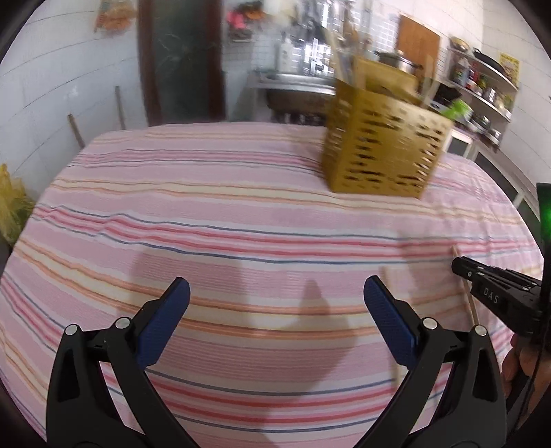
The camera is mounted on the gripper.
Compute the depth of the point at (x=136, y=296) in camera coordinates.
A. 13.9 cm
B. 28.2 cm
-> A.
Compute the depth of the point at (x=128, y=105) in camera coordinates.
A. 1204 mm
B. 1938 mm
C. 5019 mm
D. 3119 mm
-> A.
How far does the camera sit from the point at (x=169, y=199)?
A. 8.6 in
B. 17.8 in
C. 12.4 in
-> A.
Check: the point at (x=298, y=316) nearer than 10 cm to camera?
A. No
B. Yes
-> A.
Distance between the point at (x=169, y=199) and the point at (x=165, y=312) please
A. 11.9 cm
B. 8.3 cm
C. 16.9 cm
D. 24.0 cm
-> C.
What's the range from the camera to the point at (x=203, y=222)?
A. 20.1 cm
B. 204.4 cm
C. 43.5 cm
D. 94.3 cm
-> A.
